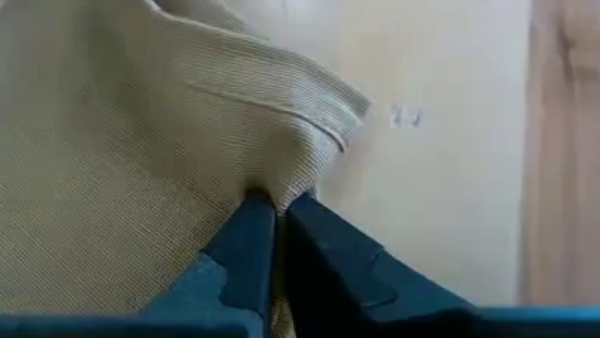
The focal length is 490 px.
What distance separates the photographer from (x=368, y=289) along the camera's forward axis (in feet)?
0.217

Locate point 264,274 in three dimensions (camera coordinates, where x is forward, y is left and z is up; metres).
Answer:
(0.070, 0.005, -0.015)

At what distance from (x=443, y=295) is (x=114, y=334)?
4.6 centimetres

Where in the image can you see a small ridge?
(261, 75)

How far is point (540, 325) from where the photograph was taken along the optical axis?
38 millimetres

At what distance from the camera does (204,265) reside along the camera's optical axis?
0.230 ft

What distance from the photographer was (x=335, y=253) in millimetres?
76

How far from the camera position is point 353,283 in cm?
6.7

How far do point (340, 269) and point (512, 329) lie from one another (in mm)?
35

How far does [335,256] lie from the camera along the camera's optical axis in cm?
7.5

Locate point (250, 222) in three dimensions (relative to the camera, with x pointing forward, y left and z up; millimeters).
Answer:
(87, 9, -9)

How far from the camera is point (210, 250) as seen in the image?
7.5cm

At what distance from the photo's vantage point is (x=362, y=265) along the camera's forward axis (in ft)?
0.239

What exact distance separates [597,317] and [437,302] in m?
0.027

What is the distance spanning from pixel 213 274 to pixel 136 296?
5.5 centimetres
